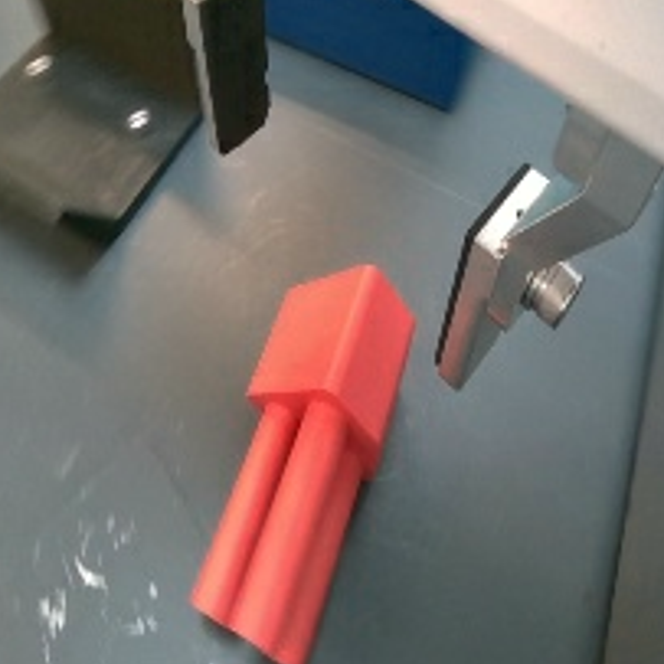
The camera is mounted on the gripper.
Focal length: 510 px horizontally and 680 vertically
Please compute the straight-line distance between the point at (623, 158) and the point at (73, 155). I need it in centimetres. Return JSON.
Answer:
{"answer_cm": 27.1}
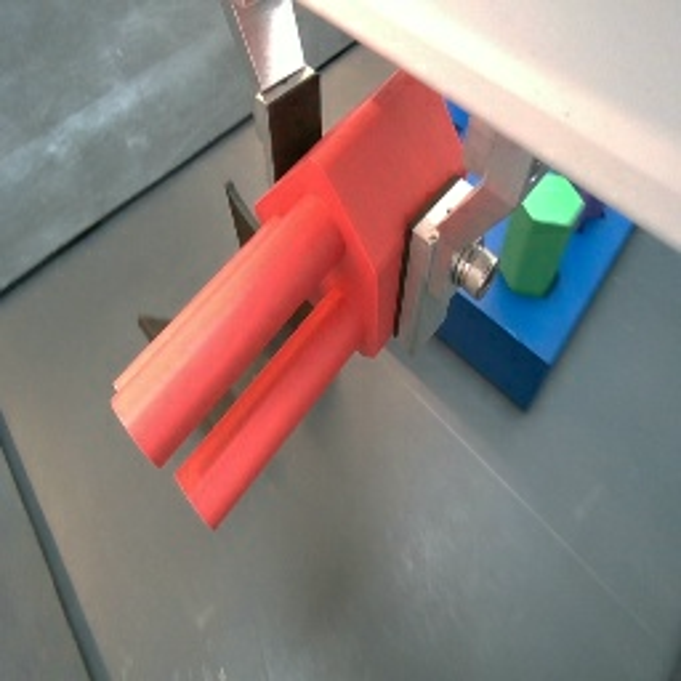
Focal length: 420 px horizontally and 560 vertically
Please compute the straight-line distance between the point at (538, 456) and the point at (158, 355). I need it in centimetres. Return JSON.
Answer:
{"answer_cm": 27.6}
